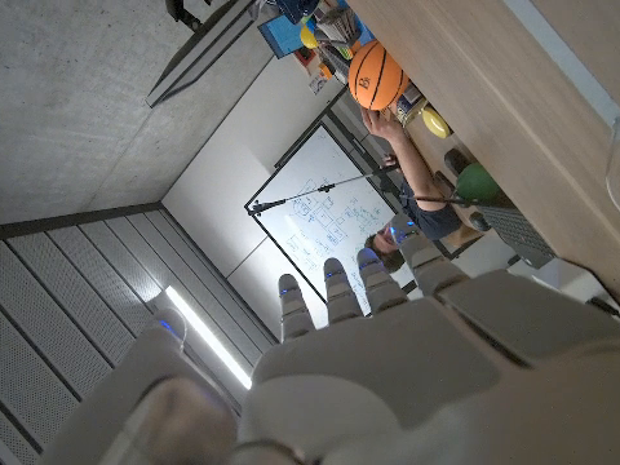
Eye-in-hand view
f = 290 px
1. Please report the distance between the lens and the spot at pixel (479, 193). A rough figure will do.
0.6 meters.
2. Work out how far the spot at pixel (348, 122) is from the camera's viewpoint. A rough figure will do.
2.1 meters.
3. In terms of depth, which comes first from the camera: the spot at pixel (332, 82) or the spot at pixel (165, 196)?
The spot at pixel (332, 82).
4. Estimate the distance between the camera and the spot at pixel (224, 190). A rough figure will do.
2.4 meters.
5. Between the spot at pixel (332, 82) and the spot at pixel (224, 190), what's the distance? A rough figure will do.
1.1 meters.
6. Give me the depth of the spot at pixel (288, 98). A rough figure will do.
2.2 meters.
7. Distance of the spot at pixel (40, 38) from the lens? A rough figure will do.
0.9 meters.
